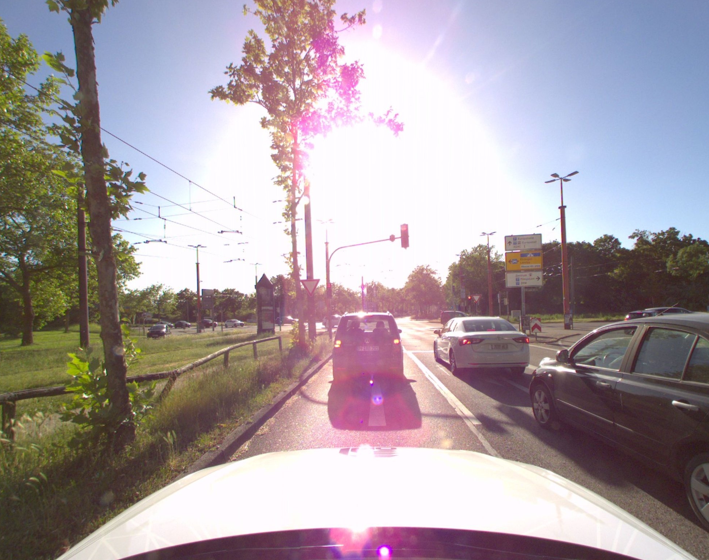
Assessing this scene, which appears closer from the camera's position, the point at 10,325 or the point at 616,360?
the point at 616,360

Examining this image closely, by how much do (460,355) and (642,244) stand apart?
237 ft

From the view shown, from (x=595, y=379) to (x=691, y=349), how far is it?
83 cm

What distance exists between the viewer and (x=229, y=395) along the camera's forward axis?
19.2ft

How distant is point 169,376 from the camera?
5.43 m

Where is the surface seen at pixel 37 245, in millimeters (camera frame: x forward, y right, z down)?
(24144, -20922, -2187)

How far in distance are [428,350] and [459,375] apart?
628 centimetres

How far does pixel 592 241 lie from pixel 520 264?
58972 millimetres

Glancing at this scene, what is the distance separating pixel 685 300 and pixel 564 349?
72.5 metres

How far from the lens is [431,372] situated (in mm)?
8926

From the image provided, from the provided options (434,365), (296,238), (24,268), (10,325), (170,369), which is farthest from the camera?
(10,325)

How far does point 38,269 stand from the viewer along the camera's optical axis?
31537 millimetres

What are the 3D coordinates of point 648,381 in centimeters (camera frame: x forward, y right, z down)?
(283, 247, 84)

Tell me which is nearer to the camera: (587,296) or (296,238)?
(296,238)

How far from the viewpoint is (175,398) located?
5.09m

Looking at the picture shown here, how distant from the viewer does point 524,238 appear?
22.1 metres

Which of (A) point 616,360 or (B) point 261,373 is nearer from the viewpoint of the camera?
(A) point 616,360

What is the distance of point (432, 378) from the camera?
8275 millimetres

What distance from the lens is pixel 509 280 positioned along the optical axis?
72.6 ft

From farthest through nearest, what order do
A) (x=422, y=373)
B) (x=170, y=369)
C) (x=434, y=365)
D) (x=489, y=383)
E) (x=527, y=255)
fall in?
(x=527, y=255) > (x=434, y=365) > (x=422, y=373) > (x=489, y=383) > (x=170, y=369)

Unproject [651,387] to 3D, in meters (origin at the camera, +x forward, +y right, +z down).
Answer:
(2.76, 2.44, 0.87)

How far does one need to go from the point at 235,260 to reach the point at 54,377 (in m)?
14.5

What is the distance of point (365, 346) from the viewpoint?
8.00 metres
